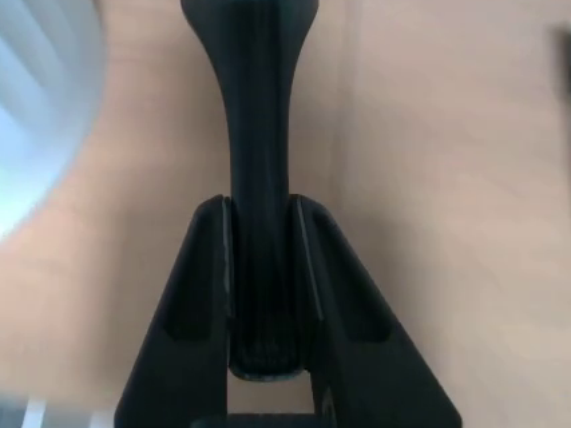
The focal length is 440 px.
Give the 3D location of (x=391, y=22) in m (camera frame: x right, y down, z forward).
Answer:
(0.048, -0.089, 0.212)

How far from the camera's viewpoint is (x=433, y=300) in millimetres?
168

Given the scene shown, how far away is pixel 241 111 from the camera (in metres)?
0.128

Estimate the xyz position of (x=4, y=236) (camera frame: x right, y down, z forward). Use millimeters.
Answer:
(-107, 8, 154)

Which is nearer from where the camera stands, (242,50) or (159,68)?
(242,50)

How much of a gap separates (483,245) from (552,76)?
86 millimetres

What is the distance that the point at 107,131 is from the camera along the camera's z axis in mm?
172

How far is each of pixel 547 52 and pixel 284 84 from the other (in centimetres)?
14.1

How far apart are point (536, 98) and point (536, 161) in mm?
30

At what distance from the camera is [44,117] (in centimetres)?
14.8

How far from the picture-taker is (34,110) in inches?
5.63

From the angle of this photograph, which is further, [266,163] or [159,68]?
[159,68]

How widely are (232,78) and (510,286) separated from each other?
12.7 cm

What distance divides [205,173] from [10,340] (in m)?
0.094

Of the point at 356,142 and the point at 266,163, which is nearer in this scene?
the point at 266,163

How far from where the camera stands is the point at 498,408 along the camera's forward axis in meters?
0.159

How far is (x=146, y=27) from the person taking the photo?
0.188m

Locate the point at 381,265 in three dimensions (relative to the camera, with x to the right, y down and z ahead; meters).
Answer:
(0.035, 0.019, 0.169)

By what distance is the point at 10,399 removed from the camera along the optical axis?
14.1 cm

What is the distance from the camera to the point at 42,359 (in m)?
0.144
